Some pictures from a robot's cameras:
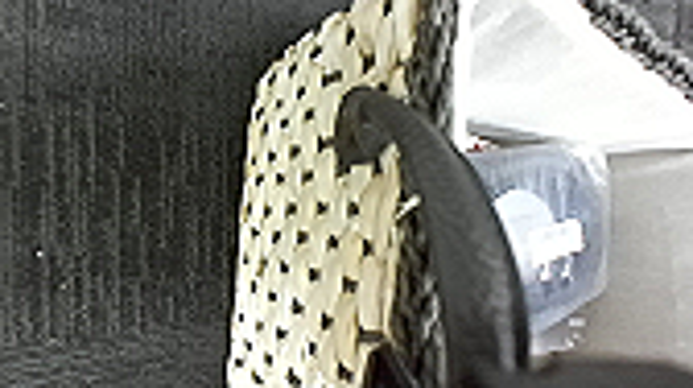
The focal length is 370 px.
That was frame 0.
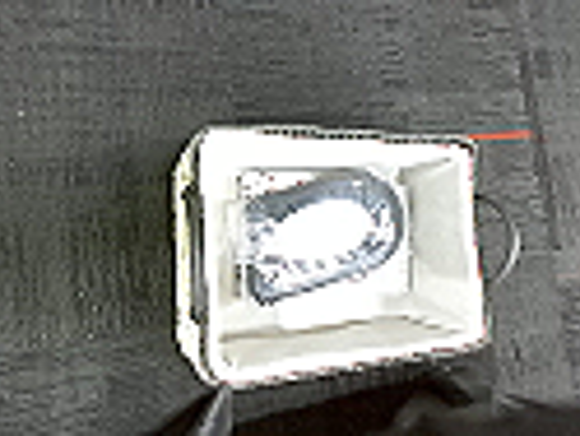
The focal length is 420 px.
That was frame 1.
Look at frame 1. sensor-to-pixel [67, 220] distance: 55 centimeters
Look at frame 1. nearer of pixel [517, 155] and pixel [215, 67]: Pixel [215, 67]
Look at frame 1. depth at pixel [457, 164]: 59 centimeters
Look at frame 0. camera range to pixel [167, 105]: 27 centimeters
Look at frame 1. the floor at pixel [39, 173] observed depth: 54 centimeters
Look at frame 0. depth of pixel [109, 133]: 25 centimeters
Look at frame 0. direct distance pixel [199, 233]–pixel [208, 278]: 4 centimeters
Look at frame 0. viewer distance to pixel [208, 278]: 29 centimeters
